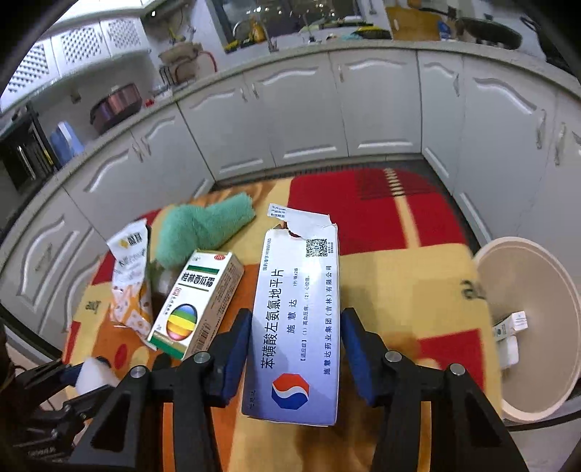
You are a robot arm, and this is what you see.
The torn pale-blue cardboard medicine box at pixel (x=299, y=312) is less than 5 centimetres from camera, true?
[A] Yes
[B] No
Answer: [B] No
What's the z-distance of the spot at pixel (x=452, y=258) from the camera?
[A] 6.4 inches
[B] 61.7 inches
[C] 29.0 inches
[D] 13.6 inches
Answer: [A] 6.4 inches
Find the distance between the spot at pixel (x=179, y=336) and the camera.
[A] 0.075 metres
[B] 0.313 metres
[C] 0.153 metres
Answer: [C] 0.153 metres
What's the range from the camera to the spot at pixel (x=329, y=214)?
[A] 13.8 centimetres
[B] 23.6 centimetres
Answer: [B] 23.6 centimetres
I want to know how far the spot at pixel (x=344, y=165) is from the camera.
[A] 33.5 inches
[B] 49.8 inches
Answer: [B] 49.8 inches
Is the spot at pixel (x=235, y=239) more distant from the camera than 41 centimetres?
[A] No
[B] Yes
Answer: [A] No
